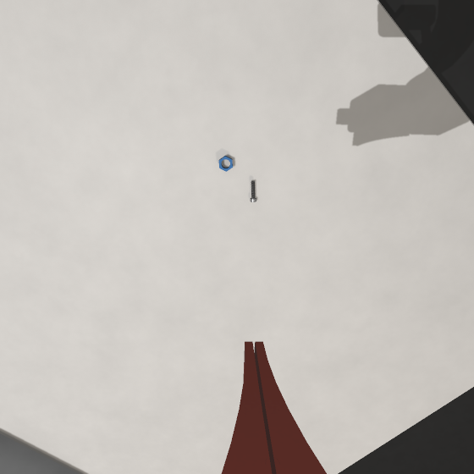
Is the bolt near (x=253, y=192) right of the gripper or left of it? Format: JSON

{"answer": "right"}

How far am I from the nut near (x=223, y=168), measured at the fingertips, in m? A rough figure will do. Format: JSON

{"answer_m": 0.30}

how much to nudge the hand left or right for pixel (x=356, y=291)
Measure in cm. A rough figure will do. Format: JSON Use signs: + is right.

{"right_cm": 18}

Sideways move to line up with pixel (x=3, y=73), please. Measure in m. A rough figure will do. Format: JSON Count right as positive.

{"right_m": -0.26}

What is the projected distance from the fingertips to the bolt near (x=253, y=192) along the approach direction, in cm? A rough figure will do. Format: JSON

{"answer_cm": 30}

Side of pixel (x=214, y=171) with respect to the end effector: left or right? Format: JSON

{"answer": "left"}

